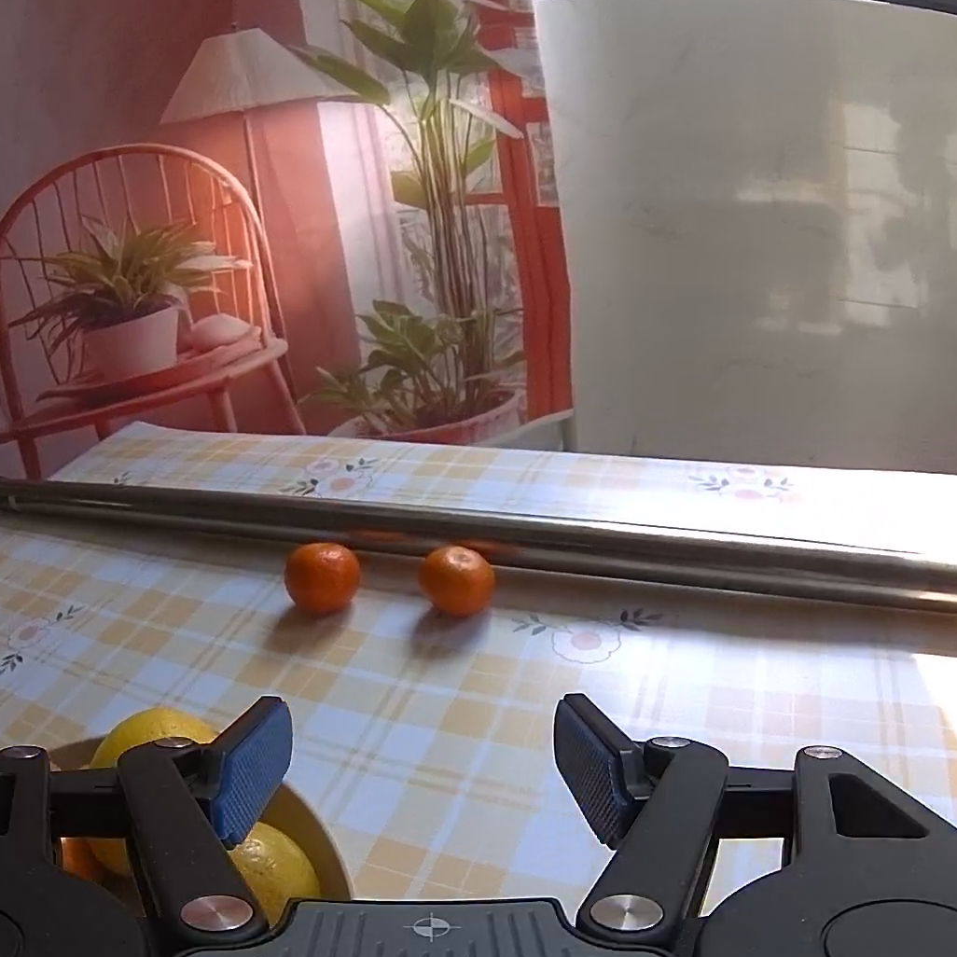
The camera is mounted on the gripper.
The lemon near 270,864 is how far from the tangerine near 323,573? Reply in plain English.
Somewhere around 174mm.

What would you say the width of the tangerine near 323,573 is? Reply in plain English.
Something like 38mm.

When you look at this photo, can you tell me which of the two, the tangerine near 323,573 or the lemon near 270,864, is positioned farther away from the camera that took it? Reply in plain English.
The tangerine is the more distant one.

